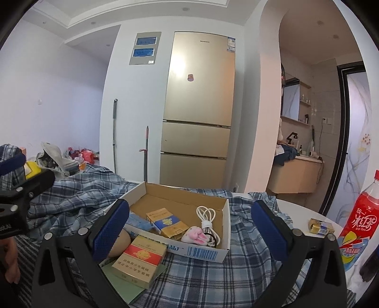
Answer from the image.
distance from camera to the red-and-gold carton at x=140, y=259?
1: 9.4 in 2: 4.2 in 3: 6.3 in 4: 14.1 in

3

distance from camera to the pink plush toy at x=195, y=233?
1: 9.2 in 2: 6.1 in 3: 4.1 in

1

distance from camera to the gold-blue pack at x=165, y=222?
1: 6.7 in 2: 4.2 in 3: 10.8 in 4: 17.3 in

3

